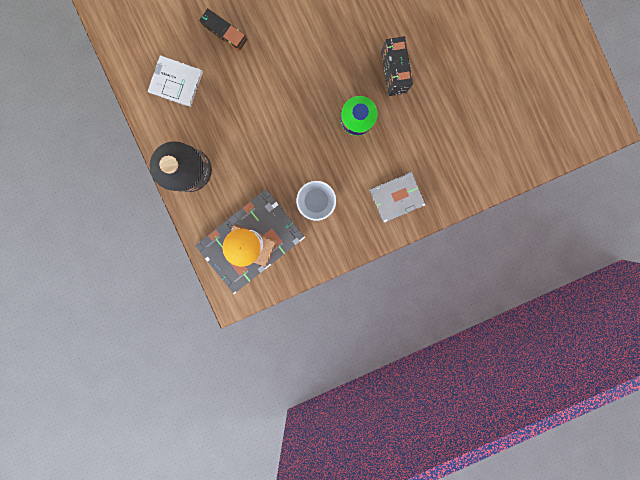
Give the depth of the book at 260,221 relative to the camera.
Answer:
218 centimetres
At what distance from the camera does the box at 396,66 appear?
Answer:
203 centimetres
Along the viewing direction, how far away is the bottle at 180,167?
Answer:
192 centimetres
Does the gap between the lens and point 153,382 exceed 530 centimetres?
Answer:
nope
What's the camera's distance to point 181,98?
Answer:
217 centimetres
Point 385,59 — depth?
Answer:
211 centimetres
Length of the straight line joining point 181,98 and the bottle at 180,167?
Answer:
29 centimetres
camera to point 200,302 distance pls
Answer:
284 centimetres
